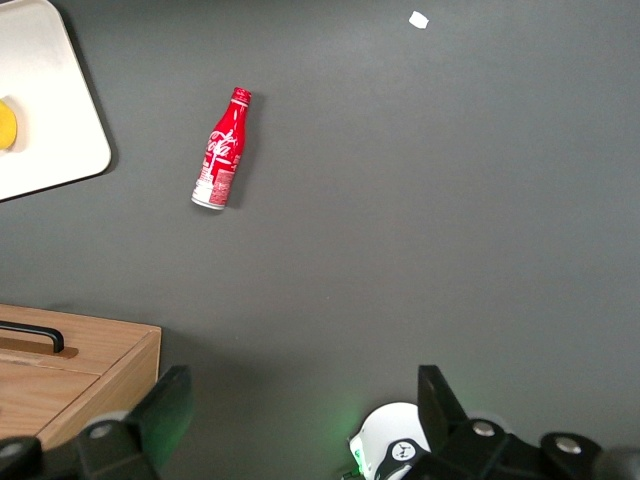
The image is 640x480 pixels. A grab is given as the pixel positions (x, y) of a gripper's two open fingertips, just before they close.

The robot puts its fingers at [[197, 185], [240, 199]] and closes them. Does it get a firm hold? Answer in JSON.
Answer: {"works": false, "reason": "off_balance"}

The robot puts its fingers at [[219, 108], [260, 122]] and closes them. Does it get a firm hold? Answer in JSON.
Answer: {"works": false, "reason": "off_balance"}

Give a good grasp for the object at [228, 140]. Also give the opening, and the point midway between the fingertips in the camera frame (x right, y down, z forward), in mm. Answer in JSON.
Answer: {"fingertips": [[205, 141], [248, 156]], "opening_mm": 71, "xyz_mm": [-155, -146, 612]}

